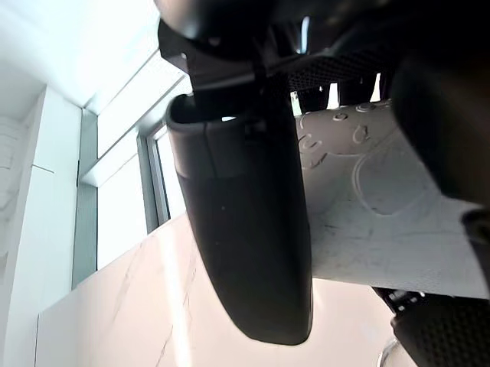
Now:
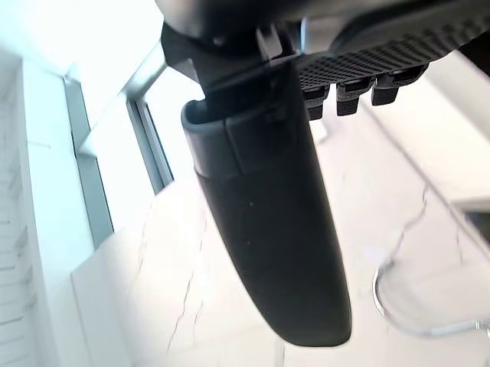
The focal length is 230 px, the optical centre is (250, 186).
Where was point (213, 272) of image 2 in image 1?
[197, 328]
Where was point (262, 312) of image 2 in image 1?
on the gripper
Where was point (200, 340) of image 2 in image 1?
out of view
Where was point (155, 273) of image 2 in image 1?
[132, 321]
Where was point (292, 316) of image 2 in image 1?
on the gripper
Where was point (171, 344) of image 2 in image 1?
out of view
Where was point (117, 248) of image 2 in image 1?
[96, 287]
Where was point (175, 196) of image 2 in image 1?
[169, 235]
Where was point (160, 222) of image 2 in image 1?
[148, 262]
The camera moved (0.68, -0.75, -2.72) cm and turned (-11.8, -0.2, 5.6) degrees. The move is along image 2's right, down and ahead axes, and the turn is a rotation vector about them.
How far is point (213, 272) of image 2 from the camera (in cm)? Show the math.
Same point in image 1: (197, 328)
Lens distortion: small
Corrected for the turn = (197, 328) rotated by (11.8, 0.2, -5.6) degrees = (213, 273)
Disparity in y = 273 - 272 = 1 px, too small to triangulate
Depth ~ 83.6 cm
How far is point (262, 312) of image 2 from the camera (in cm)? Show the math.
Same point in image 1: it moves with the camera, so can't triangulate
Depth ~ 7.1 cm
